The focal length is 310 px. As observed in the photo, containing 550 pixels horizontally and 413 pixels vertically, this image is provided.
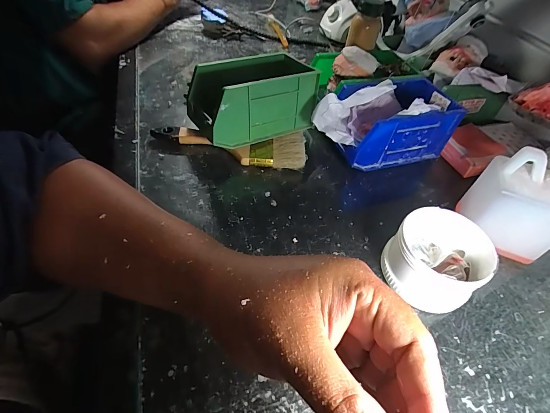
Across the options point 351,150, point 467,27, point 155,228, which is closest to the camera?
point 155,228

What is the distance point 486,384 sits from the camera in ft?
0.934

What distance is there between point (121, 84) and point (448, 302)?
0.592m

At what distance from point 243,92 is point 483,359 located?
0.384m

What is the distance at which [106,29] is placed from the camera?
1.924 ft

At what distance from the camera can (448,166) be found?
1.588 ft

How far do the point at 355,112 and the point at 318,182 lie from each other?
0.397ft

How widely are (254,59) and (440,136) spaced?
0.299 m

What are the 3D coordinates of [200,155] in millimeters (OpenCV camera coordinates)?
(-108, -74, 454)

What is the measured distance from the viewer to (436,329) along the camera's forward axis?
1.038 feet

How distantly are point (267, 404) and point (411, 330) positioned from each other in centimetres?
16.2

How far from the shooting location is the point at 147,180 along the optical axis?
40.8 cm

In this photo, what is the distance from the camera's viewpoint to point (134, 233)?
23.5 cm

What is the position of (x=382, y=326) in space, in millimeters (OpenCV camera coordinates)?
(55, 61, 159)

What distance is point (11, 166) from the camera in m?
0.256

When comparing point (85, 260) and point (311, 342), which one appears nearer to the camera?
point (311, 342)

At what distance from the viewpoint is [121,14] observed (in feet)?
2.043

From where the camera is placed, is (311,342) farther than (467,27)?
No

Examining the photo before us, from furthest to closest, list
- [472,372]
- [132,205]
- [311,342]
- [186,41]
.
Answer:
1. [186,41]
2. [472,372]
3. [132,205]
4. [311,342]

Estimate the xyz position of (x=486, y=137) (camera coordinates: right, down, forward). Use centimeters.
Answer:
(33.6, -11.0, 49.7)

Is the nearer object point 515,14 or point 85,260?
point 85,260

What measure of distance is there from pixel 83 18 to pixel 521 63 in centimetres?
75.9

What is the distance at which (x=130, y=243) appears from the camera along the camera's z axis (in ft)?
0.760
